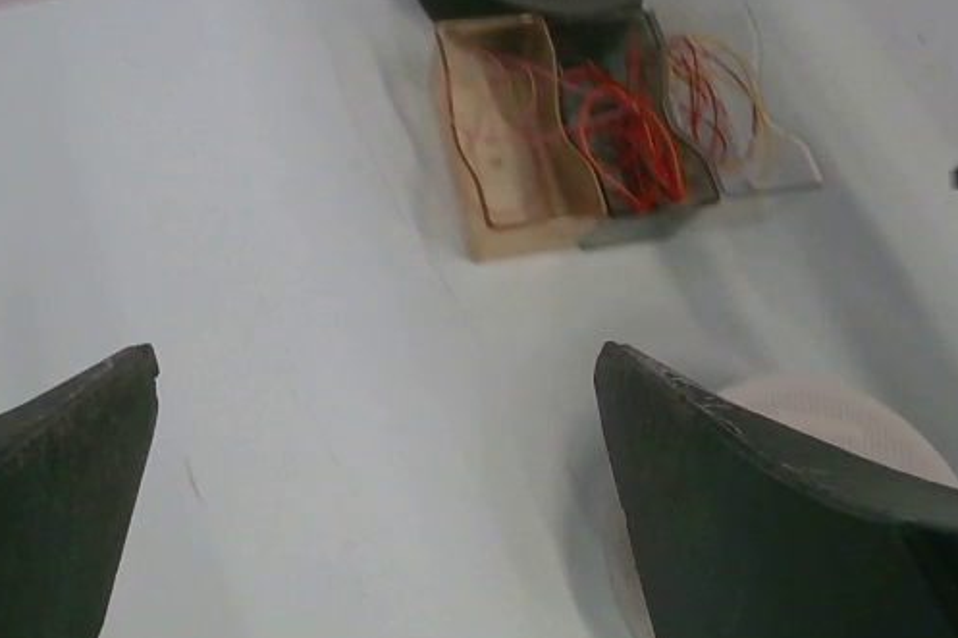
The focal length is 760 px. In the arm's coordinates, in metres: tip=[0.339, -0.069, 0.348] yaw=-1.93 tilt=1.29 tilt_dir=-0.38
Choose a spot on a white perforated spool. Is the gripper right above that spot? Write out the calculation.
White perforated spool: at (837, 415)
Spot straight below the gripper: (341, 521)
Offset right in the image ~ 0.294 m
Offset up in the image ~ 0.055 m
Image right, in the arm's axes = (cos(yaw), sin(yaw)) = (cos(-1.93), sin(-1.93)) = (-0.352, -0.936)
Image up, in the arm's axes = (-sin(yaw), cos(yaw)) = (0.936, -0.352)
Move = offset right * image right + offset up * image up = 0.294 * (-0.352, -0.936) + 0.055 * (0.936, -0.352) = (-0.052, -0.295) m
Goal = tip + move = (0.339, -0.069) + (-0.052, -0.295) = (0.287, -0.364) m
Distance to move = sqrt((-0.052)**2 + (-0.295)**2) = 0.300 m
Lined up (within 0.02 m)? 0.300 >= 0.02, so no
